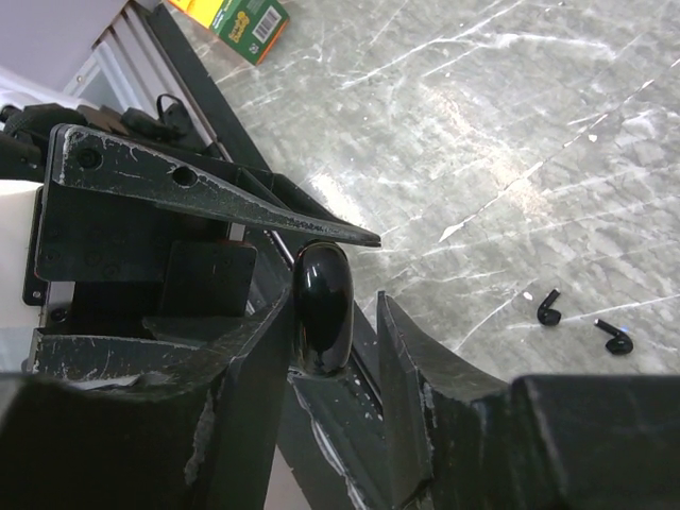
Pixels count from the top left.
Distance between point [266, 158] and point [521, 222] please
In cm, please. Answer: 28.1 cm
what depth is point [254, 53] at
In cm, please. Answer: 47.9 cm
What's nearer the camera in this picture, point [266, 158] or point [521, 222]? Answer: point [521, 222]
